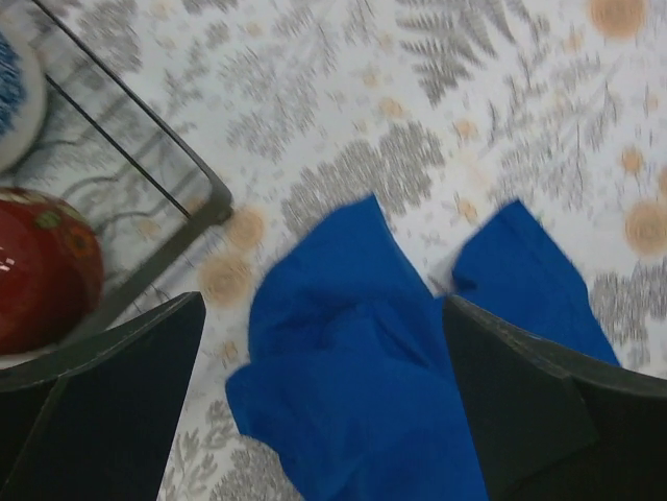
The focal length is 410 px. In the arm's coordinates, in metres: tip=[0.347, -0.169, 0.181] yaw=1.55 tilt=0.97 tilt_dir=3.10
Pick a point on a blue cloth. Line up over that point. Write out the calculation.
Blue cloth: at (386, 365)
Where the gripper would land: (317, 298)
Offset right in the picture ~ 0.042 m
Offset up in the picture ~ -0.040 m
Picture right, in the arm's axes = (cos(yaw), sin(yaw)) = (cos(1.55), sin(1.55)) = (0.021, 1.000)
Picture up, in the arm's axes = (-sin(yaw), cos(yaw)) = (-1.000, 0.021)
Move = offset right * picture right + offset up * picture up = 0.042 * (0.021, 1.000) + (-0.040) * (-1.000, 0.021) = (0.041, 0.041) m
Goal = tip + move = (0.347, -0.169) + (0.041, 0.041) = (0.388, -0.128) m
Distance to move = sqrt(0.041**2 + 0.041**2) = 0.058 m
Lined up before moving (within 0.02 m)? 0.058 >= 0.02, so no
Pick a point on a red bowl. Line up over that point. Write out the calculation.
Red bowl: at (42, 266)
Where the gripper would land: (317, 298)
Offset right in the picture ~ -0.159 m
Offset up in the picture ~ 0.018 m
Picture right, in the arm's axes = (cos(yaw), sin(yaw)) = (cos(1.55), sin(1.55)) = (0.021, 1.000)
Picture up, in the arm's axes = (-sin(yaw), cos(yaw)) = (-1.000, 0.021)
Move = offset right * picture right + offset up * picture up = -0.159 * (0.021, 1.000) + 0.018 * (-1.000, 0.021) = (-0.021, -0.159) m
Goal = tip + move = (0.347, -0.169) + (-0.021, -0.159) = (0.326, -0.328) m
Distance to move = sqrt((-0.021)**2 + (-0.159)**2) = 0.160 m
Lined up before moving (within 0.02 m)? 0.160 >= 0.02, so no
